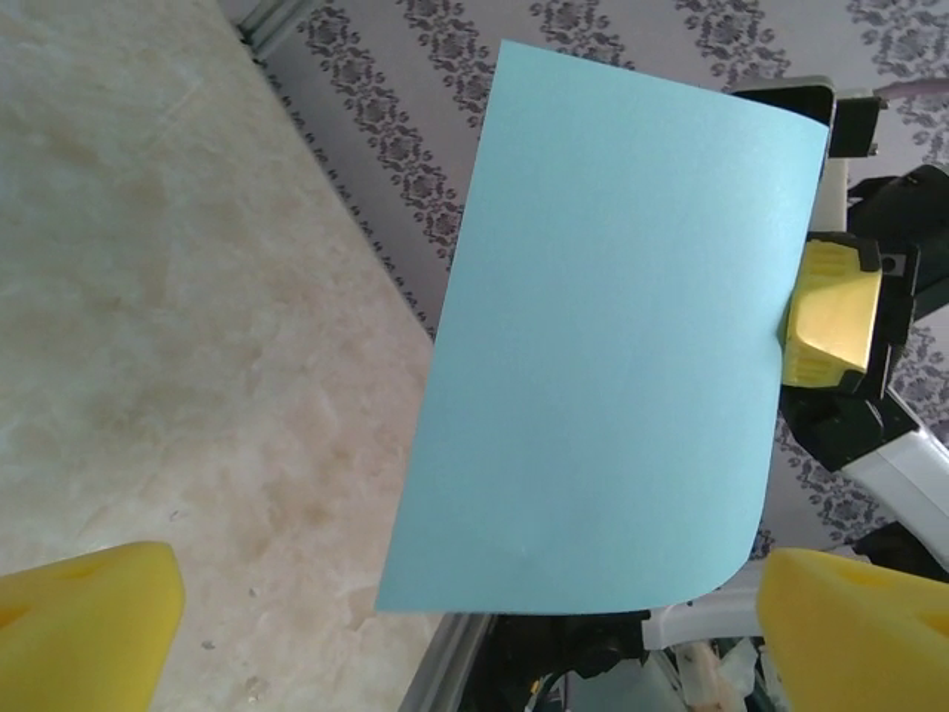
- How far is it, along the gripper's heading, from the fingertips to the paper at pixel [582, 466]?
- ~0.052 m.
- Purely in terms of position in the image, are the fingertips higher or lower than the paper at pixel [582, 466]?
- Lower.
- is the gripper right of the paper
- No.
